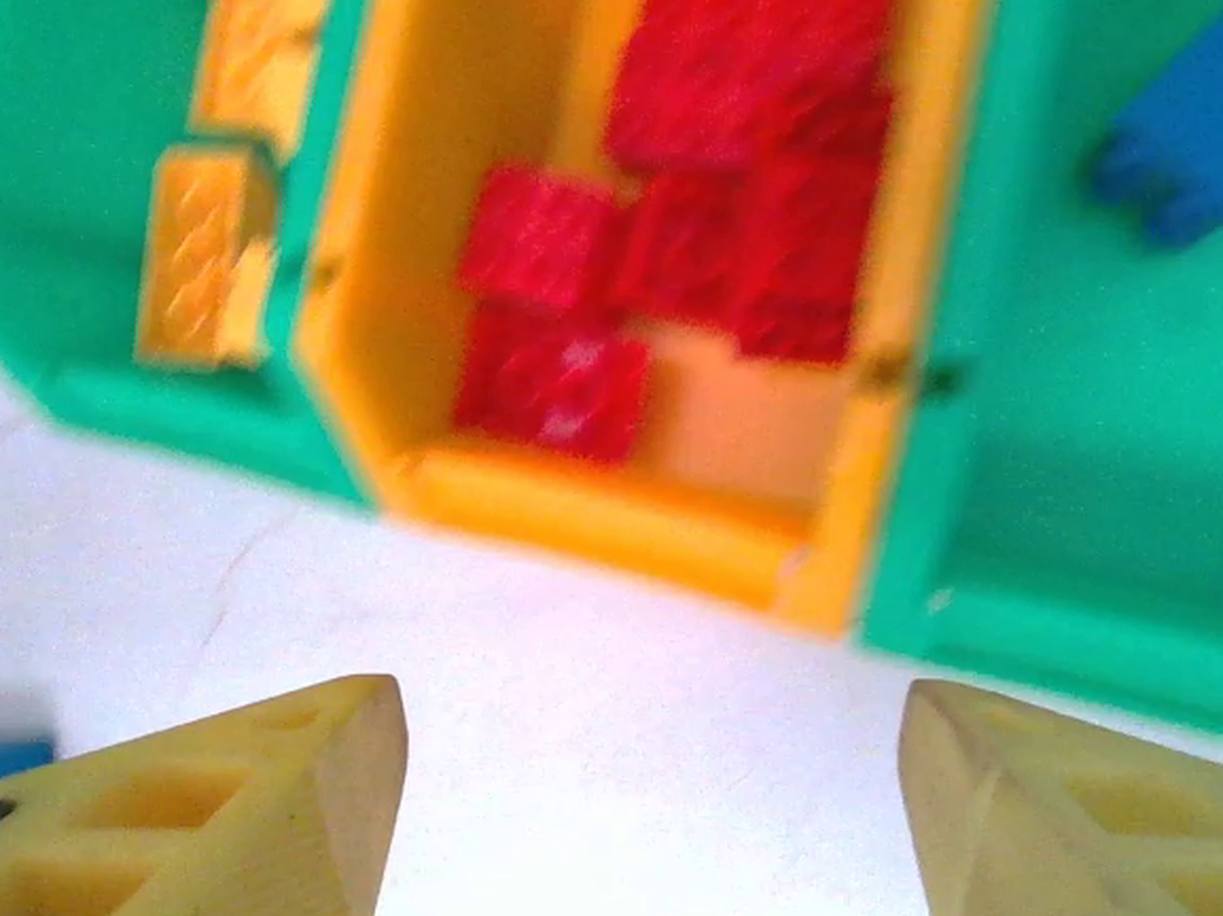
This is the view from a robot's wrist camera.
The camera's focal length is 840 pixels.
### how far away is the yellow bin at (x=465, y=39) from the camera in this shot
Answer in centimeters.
approximately 19.0 cm

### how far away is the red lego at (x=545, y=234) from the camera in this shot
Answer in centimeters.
approximately 19.8 cm

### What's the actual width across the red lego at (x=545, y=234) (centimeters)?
approximately 3.5 cm

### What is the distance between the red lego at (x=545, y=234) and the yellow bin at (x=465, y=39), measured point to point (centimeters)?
approximately 4.7 cm

